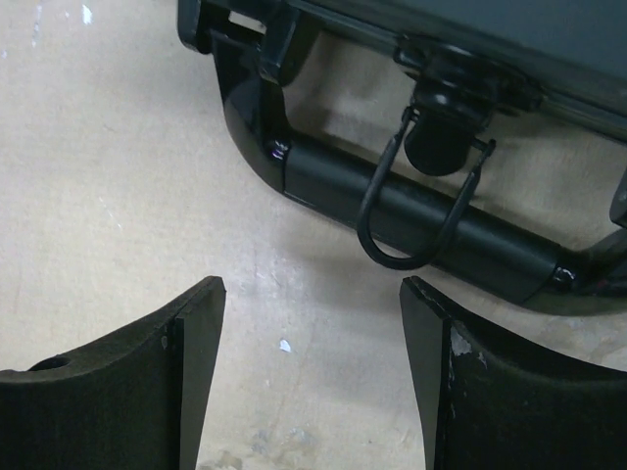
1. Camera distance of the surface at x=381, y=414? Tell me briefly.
Maybe 7 inches.
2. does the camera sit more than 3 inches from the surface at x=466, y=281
yep
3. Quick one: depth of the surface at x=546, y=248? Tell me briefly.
About 5 inches from the camera.
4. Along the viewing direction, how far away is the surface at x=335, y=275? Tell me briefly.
Estimated at 7 inches.
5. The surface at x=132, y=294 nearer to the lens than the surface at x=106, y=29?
nope
